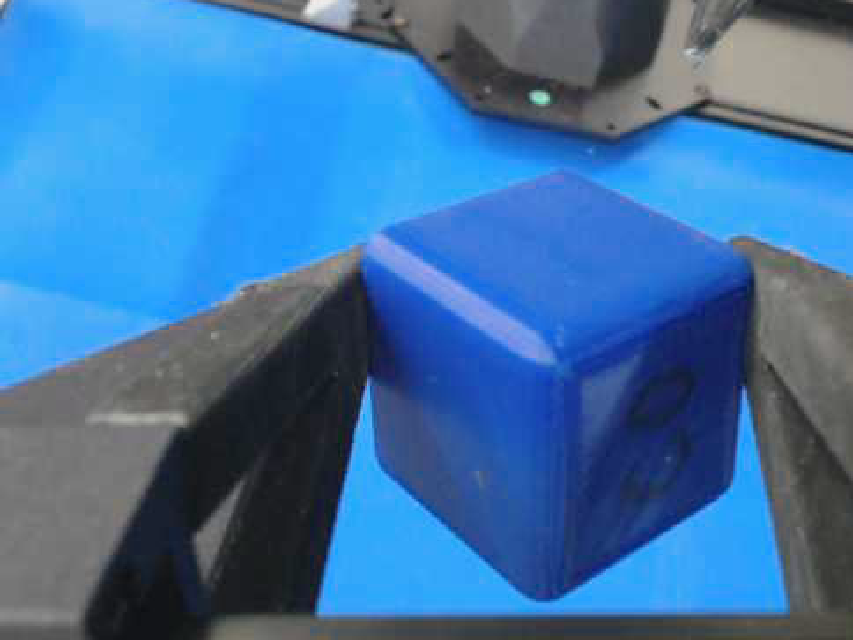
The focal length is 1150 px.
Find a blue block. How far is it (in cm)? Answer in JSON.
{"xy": [561, 327], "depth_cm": 11.8}
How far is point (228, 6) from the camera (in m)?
0.68
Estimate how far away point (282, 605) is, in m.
0.12
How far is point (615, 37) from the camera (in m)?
0.67
